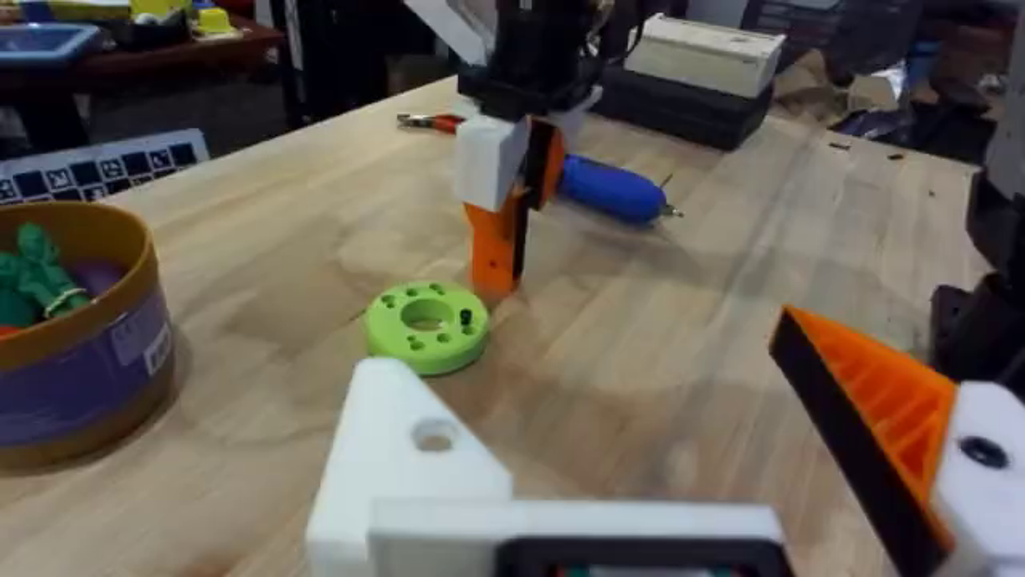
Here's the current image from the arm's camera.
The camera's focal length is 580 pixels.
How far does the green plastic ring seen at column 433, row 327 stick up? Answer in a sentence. In this pose, the height of the green plastic ring seen at column 433, row 327 is 2.4 centimeters.
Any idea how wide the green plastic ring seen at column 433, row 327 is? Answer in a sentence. The span of the green plastic ring seen at column 433, row 327 from edge to edge is 8.5 centimeters.
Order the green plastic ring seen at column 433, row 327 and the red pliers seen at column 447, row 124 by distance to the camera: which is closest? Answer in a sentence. Looking at the green plastic ring seen at column 433, row 327 and the red pliers seen at column 447, row 124, the camera sits closer to the green plastic ring.
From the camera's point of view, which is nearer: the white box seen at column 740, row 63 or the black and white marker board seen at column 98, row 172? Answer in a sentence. Depth-wise, of the white box seen at column 740, row 63 and the black and white marker board seen at column 98, row 172, the nearer is the white box.
